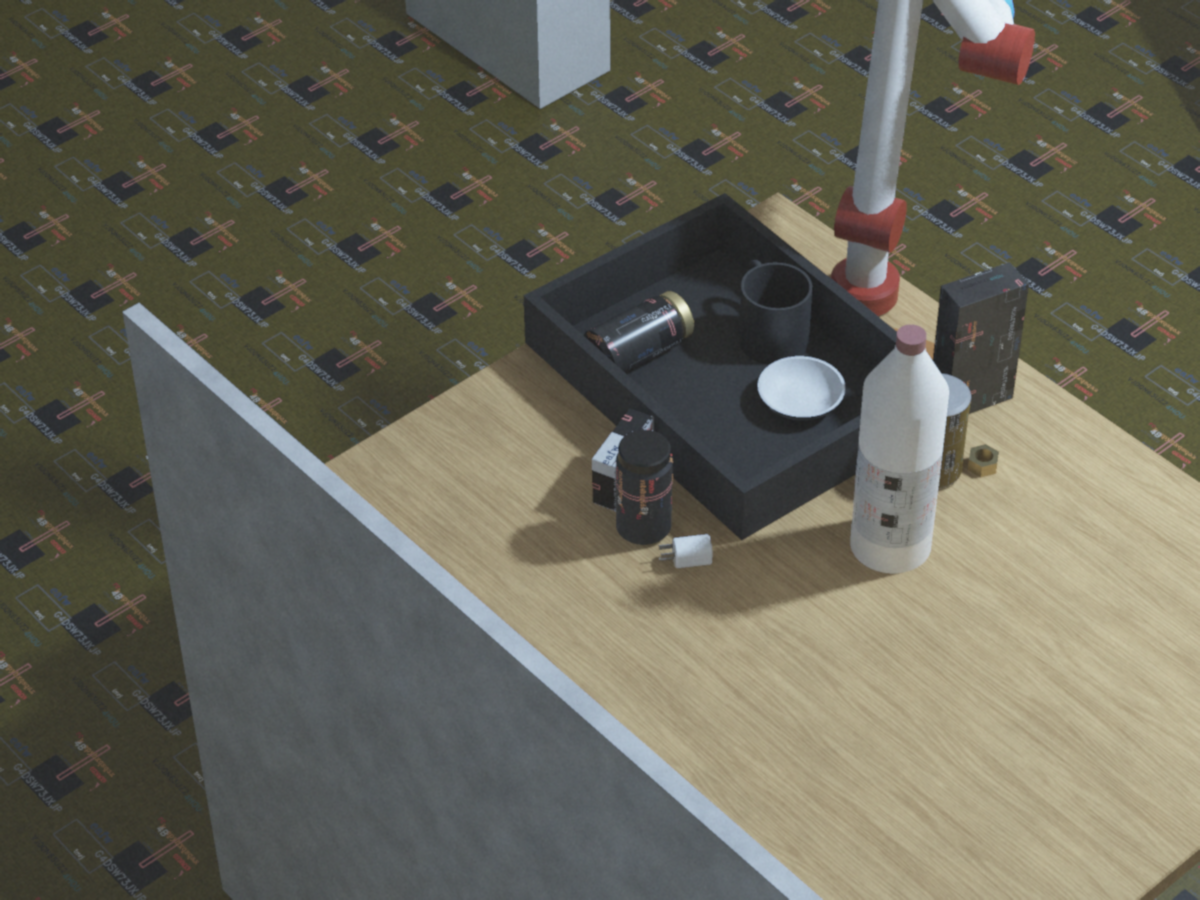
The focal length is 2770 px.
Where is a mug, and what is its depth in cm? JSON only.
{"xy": [774, 312], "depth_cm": 315.9}
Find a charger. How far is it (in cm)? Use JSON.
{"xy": [688, 551], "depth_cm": 297.8}
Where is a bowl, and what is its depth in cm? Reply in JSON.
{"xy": [801, 388], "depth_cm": 318.4}
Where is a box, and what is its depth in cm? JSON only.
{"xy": [982, 332], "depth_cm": 307.3}
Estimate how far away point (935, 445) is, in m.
2.871
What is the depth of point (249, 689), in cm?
302.7
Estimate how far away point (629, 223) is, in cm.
435.8
